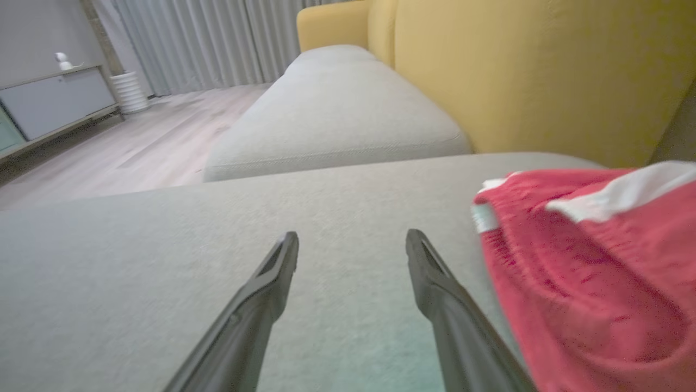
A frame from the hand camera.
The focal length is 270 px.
est. distance the surface at (x=635, y=356) to the garment at pixel (x=587, y=261):
5.1 centimetres
est. distance the surface at (x=323, y=375) to the surface at (x=165, y=99):
392.8 centimetres
est. distance the surface at (x=229, y=18) to the surface at (x=221, y=84):
71.0 centimetres
